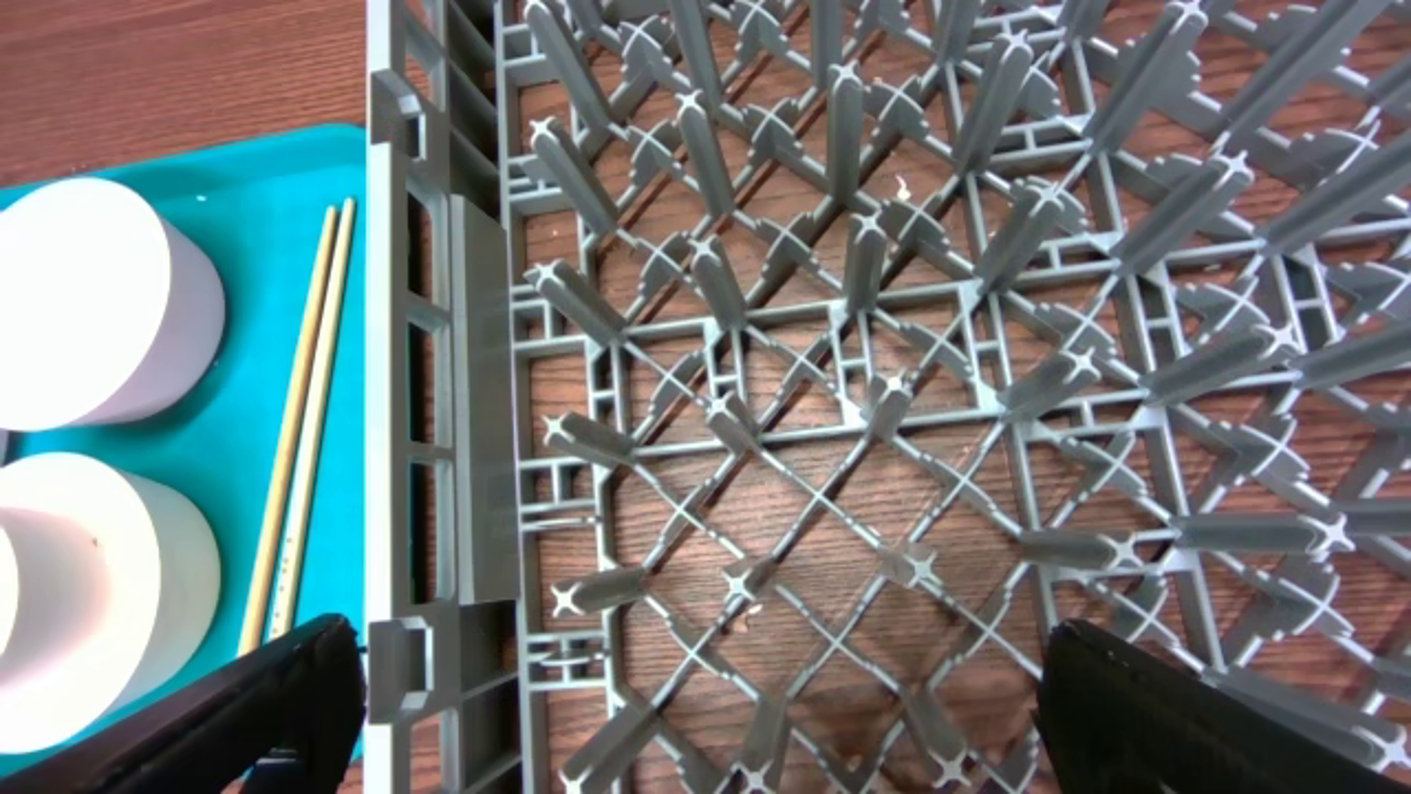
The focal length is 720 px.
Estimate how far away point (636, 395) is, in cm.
31.2
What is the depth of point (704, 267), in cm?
23.3
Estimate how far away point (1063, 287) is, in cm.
28.9
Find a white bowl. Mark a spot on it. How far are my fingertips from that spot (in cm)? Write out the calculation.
Where the fingertips would meet: pixel (697, 656), depth ≈ 9.5 cm
White bowl: pixel (111, 285), depth ≈ 31.8 cm
Forward = object depth − fingertip depth = 31.8 − 9.5 = 22.3 cm
Right of the fingertips ≈ -26.4 cm
Down from the fingertips ≈ -8.3 cm
Total distance = √(forward² + right² + down²) = √(22.3² + (-26.4)² + (-8.3)²) = 35.5 cm
